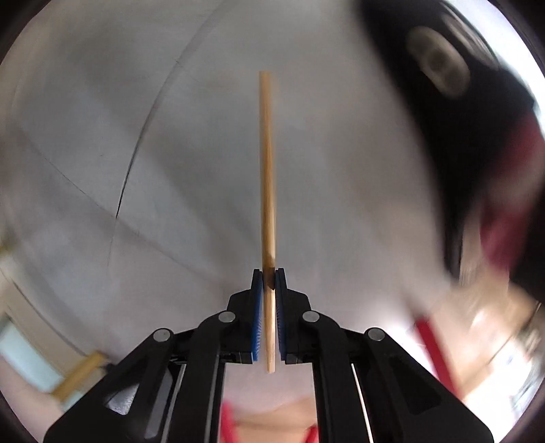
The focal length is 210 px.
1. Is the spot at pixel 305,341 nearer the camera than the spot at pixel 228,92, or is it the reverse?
The spot at pixel 305,341.
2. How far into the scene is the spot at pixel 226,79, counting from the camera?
Approximately 0.112 meters.
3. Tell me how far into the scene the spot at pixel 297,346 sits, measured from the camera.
Approximately 0.068 meters.
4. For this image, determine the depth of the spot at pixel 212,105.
Approximately 0.118 meters.
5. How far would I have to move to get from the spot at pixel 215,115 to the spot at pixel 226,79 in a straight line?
Approximately 0.027 meters.
